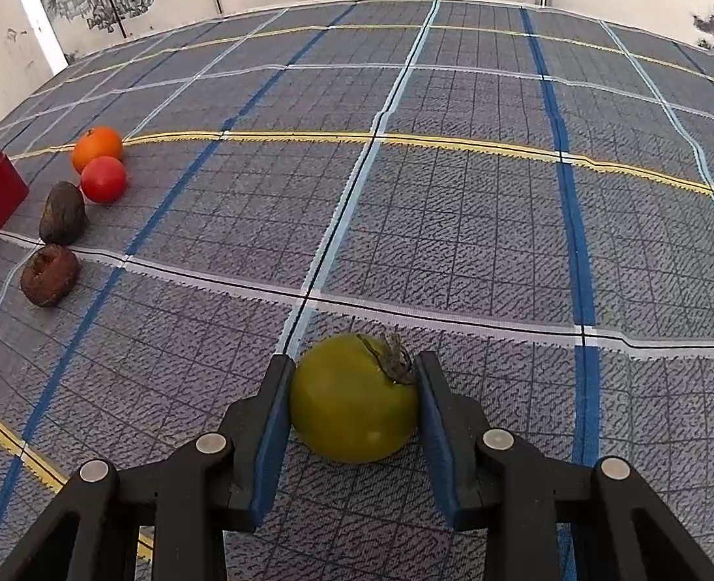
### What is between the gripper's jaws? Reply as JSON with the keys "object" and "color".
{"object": "tomato", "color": "green"}

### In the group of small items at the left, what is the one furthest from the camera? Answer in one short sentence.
It is a round orange item that looks like a small fruit.

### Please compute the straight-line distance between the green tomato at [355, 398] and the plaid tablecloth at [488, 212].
111 mm.

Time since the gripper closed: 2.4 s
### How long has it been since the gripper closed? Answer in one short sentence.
It has been 2.4 seconds since the gripper closed.

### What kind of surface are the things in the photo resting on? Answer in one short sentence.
They are on a grey cloth with a pattern of blue, white and yellow lines.

